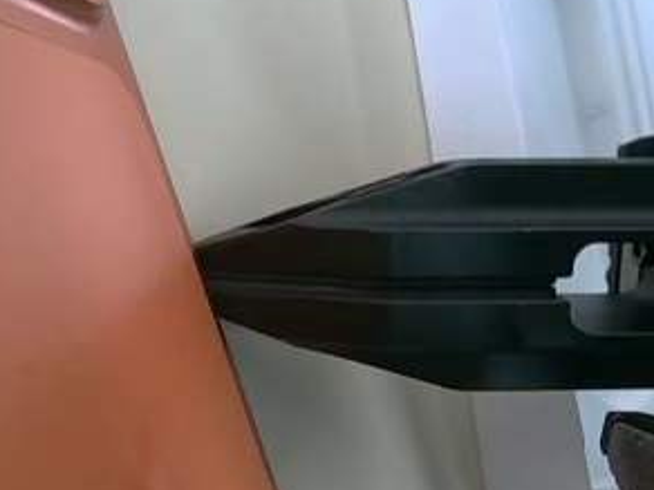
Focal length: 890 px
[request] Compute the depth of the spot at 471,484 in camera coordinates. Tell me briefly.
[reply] 19.1 centimeters, roughly.
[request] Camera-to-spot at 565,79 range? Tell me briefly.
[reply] It's 26.9 centimeters away.
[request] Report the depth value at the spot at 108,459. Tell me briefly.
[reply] Depth: 8.2 centimeters.
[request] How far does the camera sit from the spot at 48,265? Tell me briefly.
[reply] 8.5 centimeters or so.
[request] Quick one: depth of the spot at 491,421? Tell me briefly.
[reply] It's about 19.1 centimeters away.
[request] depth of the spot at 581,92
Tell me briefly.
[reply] The camera is 27.5 centimeters from the spot at 581,92.
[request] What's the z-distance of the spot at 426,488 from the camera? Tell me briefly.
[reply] I'd say 17.8 centimeters.
